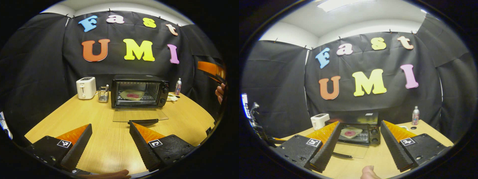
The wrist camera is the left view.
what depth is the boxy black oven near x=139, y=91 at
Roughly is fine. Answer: 57 centimetres
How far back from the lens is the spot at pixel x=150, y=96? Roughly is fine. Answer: 50 centimetres
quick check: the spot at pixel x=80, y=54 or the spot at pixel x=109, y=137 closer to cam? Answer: the spot at pixel x=109, y=137
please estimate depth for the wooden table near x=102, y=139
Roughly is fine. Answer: 23 centimetres
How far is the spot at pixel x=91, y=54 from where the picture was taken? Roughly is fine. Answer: 70 centimetres
